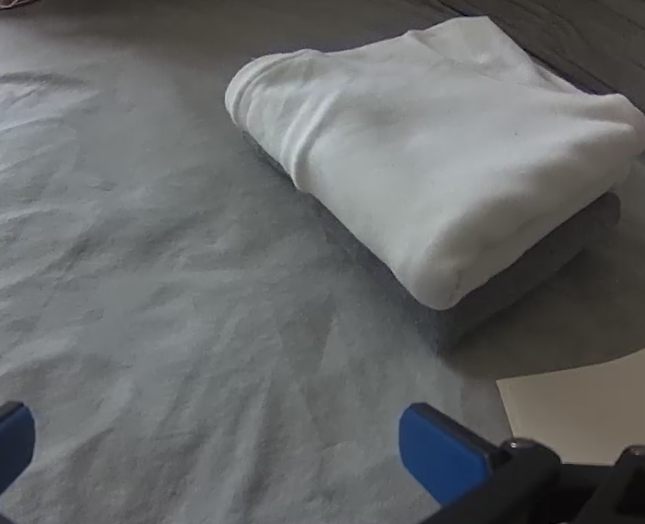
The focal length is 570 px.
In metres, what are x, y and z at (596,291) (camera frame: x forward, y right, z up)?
(0.303, 0.161, -0.016)

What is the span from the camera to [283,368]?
26.1cm

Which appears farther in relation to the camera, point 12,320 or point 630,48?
point 630,48

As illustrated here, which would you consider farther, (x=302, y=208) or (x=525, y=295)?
(x=302, y=208)

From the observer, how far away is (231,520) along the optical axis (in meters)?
0.206

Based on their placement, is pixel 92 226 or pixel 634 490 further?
pixel 92 226

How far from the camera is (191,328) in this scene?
10.78 inches

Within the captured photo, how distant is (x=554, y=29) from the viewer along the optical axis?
46.3 cm

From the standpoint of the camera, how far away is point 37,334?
262 mm

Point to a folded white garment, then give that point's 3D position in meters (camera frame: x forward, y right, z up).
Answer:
[433,164], at (0.252, 0.051, 0.044)

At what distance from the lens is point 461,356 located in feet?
0.890

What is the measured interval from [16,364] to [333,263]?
17.6cm

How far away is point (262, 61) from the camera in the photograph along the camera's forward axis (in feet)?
1.036

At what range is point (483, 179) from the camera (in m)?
0.238

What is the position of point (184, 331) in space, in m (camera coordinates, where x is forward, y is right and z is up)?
(0.273, -0.068, -0.034)

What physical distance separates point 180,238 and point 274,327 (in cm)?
8.4

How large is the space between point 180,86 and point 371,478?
34.1 cm

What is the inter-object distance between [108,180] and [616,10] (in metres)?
0.448

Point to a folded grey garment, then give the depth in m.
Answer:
(524, 270), 0.273 m
